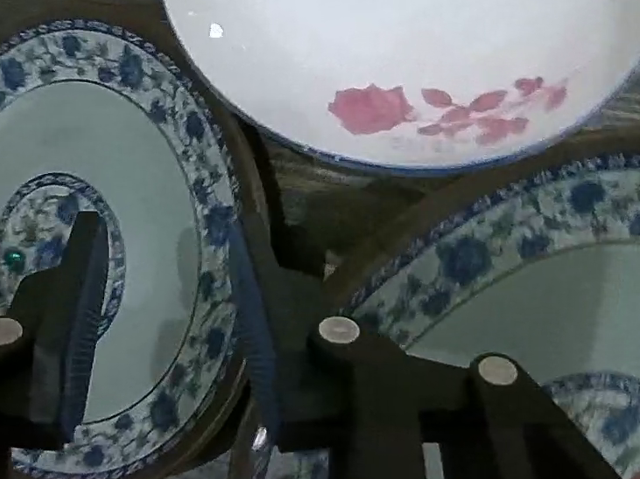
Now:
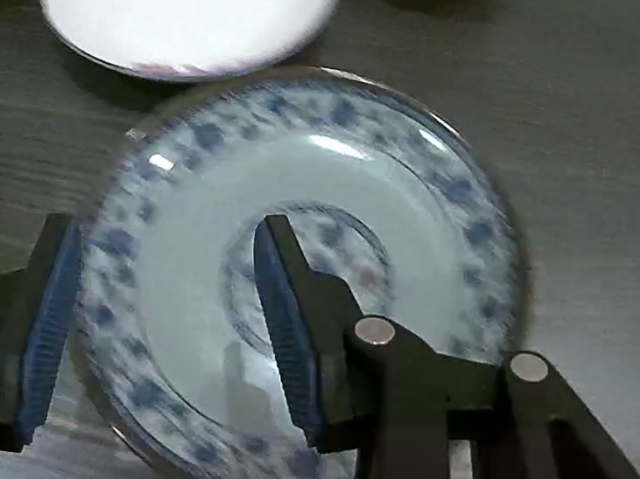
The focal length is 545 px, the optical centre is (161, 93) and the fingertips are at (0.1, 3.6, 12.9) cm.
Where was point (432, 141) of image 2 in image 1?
out of view
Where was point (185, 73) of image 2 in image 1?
[433, 131]
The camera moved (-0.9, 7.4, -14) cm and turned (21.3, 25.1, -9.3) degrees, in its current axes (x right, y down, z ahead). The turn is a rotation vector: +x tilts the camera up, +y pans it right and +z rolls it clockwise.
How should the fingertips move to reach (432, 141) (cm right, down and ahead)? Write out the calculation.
Same point in image 1: out of view, so can't triangulate
Estimated depth: about 23.1 cm
Right of the camera: about 12.6 cm
Down from the camera: about 2.2 cm
Offset = (right, down, depth) - fingertips = (12.6, 2.2, 23.1) - (0.1, 3.6, 12.9) = (12.5, -1.4, 10.2) cm
Is that point where the fingertips would close? no
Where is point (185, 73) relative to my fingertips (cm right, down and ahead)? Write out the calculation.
Same point in image 1: (433, 131)
Lens distortion: large, but it has little effect on this depth
Corrected for the turn = (433, 131) rotated by (-21.3, -25.1, 9.3) degrees = (161, 362)
Parallax in y = 362 - 73 = 289 px
Pixels from centre = 362 - 93 = 269 px
Depth = (focal length * move down - pixels from centre * move ahead) / parallax = (545 * 7.4 - 269 * (-14)) / 289 = (4033 - (-3766)) / 289 = 7799 / 289 = 27.0 cm
Right of the camera = (x - centre x) * depth / focal length = (185 - 161) * 27.0 / 545 = 1.2 cm
Down from the camera = (y - centre y) * depth / focal length = (73 - 93) * 27.0 / 545 = -1.0 cm
Offset = (right, down, depth) - fingertips = (1.2, -1.0, 27.0) - (0.1, 3.6, 12.9) = (1.1, -4.6, 14.1) cm
Is that point where the fingertips would close? no
